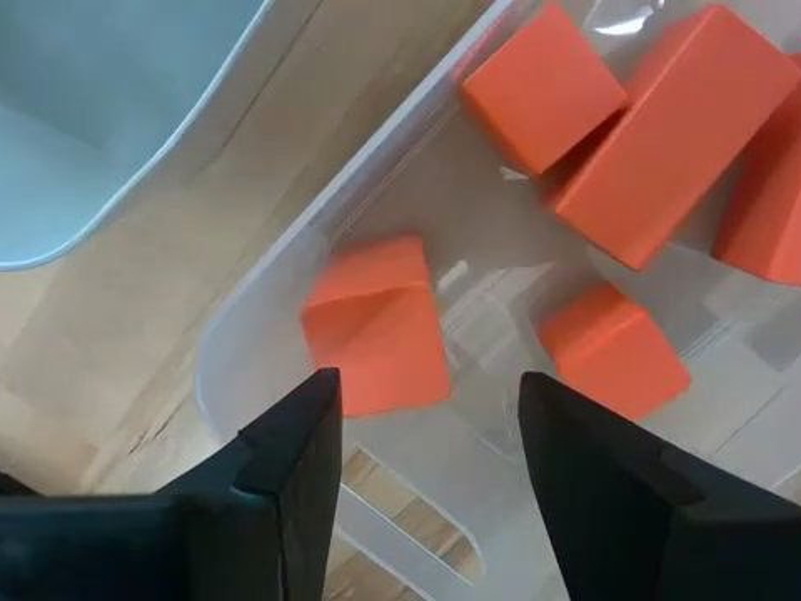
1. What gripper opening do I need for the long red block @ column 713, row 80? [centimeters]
The span of the long red block @ column 713, row 80 from edge to edge is 3 centimeters.
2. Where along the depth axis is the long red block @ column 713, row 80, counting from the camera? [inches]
Seen from the camera, the long red block @ column 713, row 80 lies at a depth of 5 inches.
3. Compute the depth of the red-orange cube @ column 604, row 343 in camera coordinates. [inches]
Looking through the camera, the red-orange cube @ column 604, row 343 is about 6 inches away.
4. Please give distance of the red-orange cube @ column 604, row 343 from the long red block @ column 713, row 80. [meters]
The distance from the red-orange cube @ column 604, row 343 to the long red block @ column 713, row 80 is 0.07 meters.
